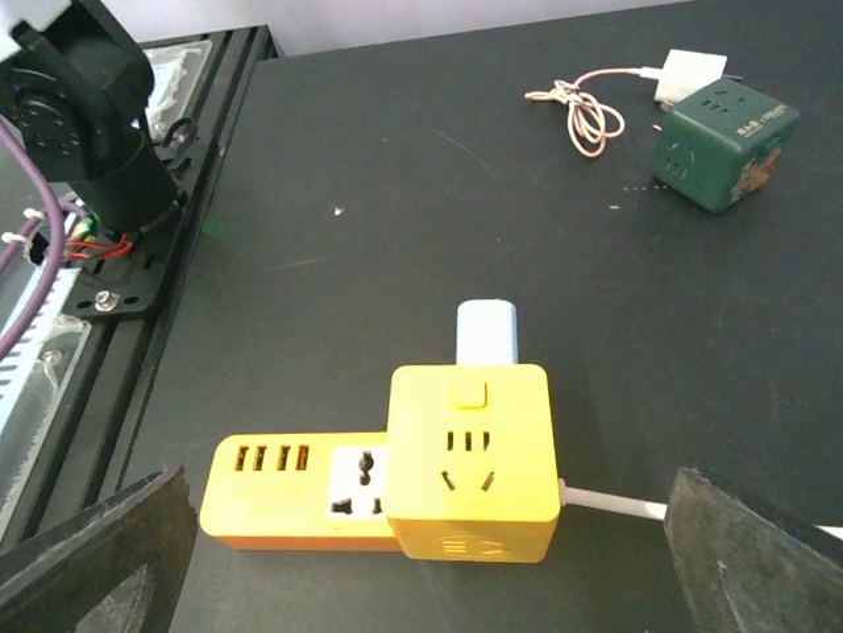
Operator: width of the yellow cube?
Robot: Approx. 5.7 cm.
